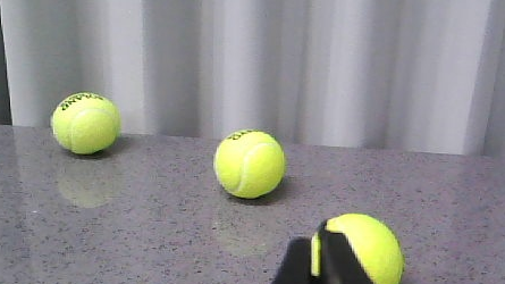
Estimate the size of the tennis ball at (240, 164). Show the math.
Physical size ≈ 6.8 cm
Edge pixels: (213, 164), (285, 164)
Apparent size = 285 - 213 = 72 px
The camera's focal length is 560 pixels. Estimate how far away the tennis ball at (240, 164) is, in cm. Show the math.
Distance from the camera = focal length · physical size / apparent size = 560 · 6.8 / 72 = 52.9 cm
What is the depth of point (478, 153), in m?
0.717
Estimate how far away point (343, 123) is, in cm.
69.4
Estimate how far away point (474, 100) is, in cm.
67.8
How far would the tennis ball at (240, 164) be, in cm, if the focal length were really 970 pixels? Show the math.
Distance from the camera = focal length · physical size / apparent size = 970 · 6.8 / 72 = 91.6 cm
